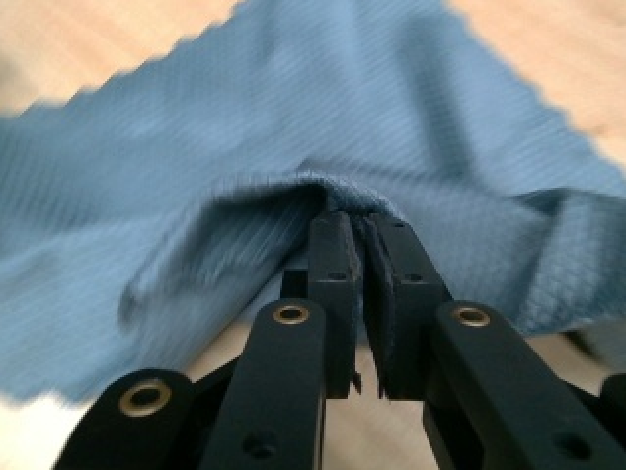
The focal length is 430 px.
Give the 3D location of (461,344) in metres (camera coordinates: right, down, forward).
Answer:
(0.021, 0.016, 0.062)

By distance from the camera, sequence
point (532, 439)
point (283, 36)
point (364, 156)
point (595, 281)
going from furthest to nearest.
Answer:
point (283, 36), point (364, 156), point (595, 281), point (532, 439)

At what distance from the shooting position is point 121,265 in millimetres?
106

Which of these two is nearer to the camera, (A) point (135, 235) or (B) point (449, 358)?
(B) point (449, 358)

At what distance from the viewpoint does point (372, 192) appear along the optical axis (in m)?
0.112

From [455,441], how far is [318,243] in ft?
0.144

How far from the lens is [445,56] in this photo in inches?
5.96

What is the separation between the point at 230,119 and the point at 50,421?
4.05 inches

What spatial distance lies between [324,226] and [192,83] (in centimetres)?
9.1

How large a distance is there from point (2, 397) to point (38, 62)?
0.388ft

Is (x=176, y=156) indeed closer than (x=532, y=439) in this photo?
No

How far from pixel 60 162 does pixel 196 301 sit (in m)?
0.077

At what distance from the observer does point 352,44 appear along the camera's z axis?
162mm

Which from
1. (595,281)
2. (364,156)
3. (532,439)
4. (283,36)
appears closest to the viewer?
(532,439)

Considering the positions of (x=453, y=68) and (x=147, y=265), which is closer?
(x=147, y=265)

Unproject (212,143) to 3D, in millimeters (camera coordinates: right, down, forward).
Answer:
(-34, -31, 145)

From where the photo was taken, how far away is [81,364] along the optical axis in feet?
0.316

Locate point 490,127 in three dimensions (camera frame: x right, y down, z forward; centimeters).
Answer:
(5.7, -3.4, 13.5)

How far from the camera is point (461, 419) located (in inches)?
2.47

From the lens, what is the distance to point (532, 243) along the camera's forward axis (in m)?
0.105

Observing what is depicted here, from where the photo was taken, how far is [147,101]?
0.498 ft

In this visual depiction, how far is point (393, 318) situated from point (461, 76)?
0.351 feet

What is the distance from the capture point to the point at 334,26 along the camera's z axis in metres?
0.166
